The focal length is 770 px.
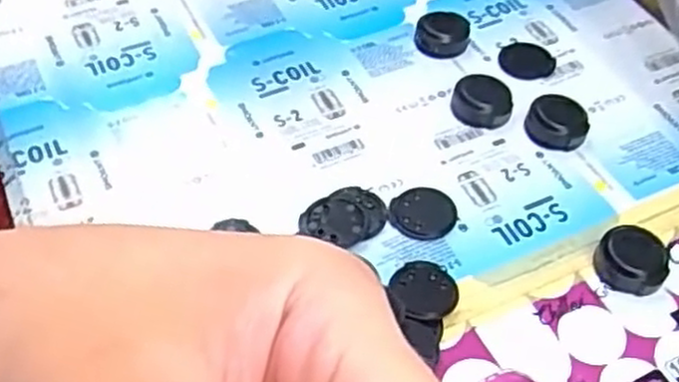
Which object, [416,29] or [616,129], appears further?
[416,29]

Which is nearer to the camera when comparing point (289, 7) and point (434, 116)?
point (434, 116)

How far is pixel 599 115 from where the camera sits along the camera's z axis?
39.4 centimetres

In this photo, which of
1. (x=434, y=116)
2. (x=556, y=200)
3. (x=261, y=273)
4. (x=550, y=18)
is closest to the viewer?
(x=261, y=273)

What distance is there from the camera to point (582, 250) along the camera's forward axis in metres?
0.339

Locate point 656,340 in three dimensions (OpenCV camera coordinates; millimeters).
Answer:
(132, 62, 310)

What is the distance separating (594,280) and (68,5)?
0.328 metres

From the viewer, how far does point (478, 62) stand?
1.401ft

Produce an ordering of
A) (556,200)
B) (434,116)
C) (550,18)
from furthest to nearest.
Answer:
(550,18)
(434,116)
(556,200)

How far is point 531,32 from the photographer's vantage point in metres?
0.440

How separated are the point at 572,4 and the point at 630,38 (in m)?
0.041

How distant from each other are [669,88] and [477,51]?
0.105m

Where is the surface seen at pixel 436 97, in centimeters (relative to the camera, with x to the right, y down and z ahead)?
(5.1, -4.9, 40.6)

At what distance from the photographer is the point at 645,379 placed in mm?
300

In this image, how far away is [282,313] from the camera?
0.342 feet

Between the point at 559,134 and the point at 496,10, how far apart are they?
0.110 meters

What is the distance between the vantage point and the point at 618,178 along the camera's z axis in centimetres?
36.7

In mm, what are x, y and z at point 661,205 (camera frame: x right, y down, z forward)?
(152, 7, 355)

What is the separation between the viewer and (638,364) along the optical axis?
30.3 cm

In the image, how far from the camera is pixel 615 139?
384mm

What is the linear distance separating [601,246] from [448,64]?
0.460 ft

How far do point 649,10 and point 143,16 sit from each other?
0.296m
